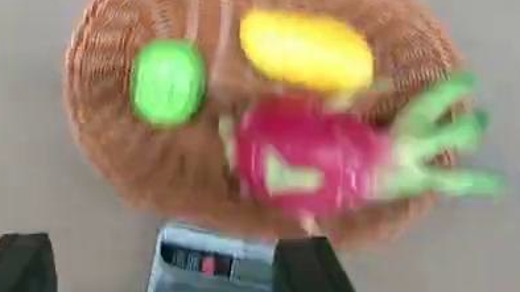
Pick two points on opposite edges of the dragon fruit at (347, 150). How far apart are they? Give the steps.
Actual size ≈ 20.8 cm
Edges: (235, 170), (486, 126)
Size in the image = sqrt((486 - 235)^2 + (170 - 126)^2) = 255 px
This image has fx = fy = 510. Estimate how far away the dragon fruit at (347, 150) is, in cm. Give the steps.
Distance from the camera = focal length * actual size / size in the image = 510 * 20.8 / 255 = 41.6 cm
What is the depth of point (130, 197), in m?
0.445
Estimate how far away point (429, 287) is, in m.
0.512
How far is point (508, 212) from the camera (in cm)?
50.2
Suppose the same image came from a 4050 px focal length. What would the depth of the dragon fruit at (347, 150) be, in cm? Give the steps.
Distance from the camera = focal length * actual size / size in the image = 4050 * 20.8 / 255 = 330.4 cm
